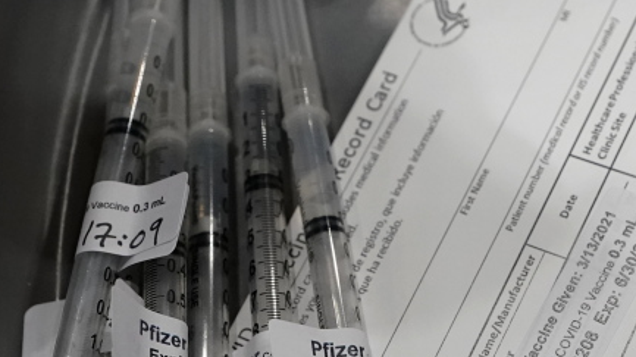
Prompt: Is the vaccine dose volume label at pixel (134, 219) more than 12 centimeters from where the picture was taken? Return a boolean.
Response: true

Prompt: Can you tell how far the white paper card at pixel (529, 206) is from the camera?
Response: ~29.7 centimeters

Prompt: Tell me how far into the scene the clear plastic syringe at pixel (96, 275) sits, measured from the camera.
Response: ~27.5 centimeters

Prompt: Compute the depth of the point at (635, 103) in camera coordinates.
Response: ~30.4 centimeters

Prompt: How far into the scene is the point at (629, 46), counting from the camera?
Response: ~31.1 centimeters

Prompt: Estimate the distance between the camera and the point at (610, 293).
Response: ~28.6 centimeters

